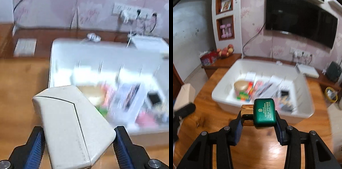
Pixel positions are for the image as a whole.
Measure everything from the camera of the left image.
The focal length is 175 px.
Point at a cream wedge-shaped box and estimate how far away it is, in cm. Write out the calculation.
Position in the image: (74, 132)
Edge pixels: (44, 136), (105, 119)
Size in pixels = √((105 - 44)² + (136 - 119)²) = 63 px
True size ≈ 4.0 cm
Distance = focal length · true size / size in pixels = 175 · 4.0 / 63 = 11.1 cm
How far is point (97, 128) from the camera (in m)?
0.10
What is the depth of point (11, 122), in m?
0.32
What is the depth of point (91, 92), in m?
0.30
